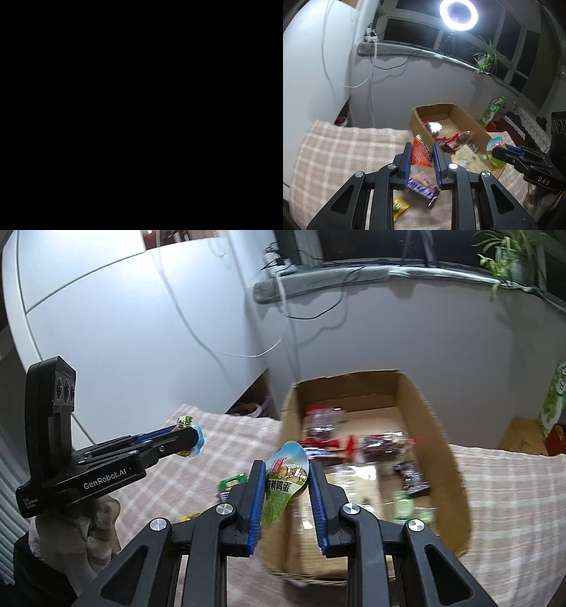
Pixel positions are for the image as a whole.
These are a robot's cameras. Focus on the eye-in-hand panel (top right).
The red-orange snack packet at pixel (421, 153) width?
1.9 centimeters

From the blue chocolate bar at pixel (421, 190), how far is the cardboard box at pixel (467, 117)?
26.0 centimeters

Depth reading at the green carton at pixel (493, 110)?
83.4 centimeters

